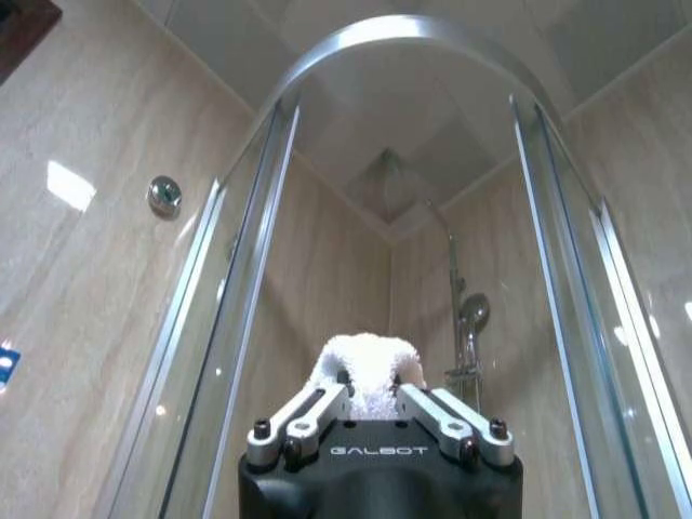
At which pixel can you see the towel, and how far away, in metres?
(368, 359), 0.210 metres

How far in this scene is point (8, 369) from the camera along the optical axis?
2.411 feet

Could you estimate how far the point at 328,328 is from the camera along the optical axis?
133.7 centimetres

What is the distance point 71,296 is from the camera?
0.845 m

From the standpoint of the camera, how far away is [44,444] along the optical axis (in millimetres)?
734

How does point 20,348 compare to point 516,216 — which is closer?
point 20,348

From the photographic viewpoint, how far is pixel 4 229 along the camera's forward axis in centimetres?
80.3

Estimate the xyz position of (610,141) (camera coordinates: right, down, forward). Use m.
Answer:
(0.826, -0.294, 1.101)

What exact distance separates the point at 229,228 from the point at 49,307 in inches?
17.76

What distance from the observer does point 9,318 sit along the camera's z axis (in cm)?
76.0

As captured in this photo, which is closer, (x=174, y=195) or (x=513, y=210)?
(x=174, y=195)

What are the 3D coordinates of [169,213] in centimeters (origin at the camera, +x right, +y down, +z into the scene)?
(-55.2, -11.9, 107.2)

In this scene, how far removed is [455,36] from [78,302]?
1.011 m

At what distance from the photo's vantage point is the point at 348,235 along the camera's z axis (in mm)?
1592

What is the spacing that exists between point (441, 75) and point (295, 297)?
0.763 meters

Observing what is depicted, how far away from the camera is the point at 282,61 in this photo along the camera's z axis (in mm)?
1279

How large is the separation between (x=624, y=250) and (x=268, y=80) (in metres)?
1.228

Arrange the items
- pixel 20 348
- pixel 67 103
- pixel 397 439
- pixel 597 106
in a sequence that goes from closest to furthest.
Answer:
pixel 397 439
pixel 20 348
pixel 67 103
pixel 597 106
